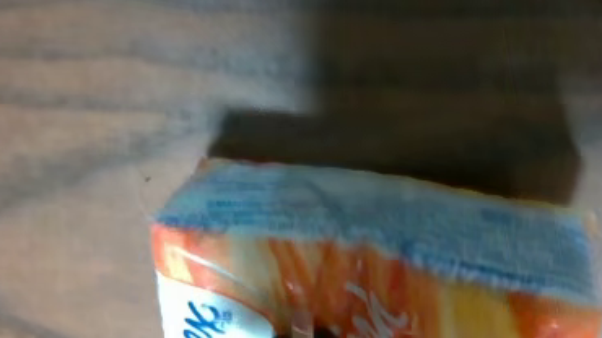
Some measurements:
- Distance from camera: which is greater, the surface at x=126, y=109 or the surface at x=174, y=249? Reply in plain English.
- My answer is the surface at x=126, y=109.
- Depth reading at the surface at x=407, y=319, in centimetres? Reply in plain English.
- About 8.3cm from the camera.
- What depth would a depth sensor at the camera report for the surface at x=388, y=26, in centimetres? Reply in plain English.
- Approximately 9.1cm.
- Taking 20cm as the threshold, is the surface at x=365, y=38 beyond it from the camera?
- no
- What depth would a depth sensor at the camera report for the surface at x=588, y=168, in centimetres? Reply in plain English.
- It's roughly 9.3cm from the lens.
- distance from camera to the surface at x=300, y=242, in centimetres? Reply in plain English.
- 8.4cm.
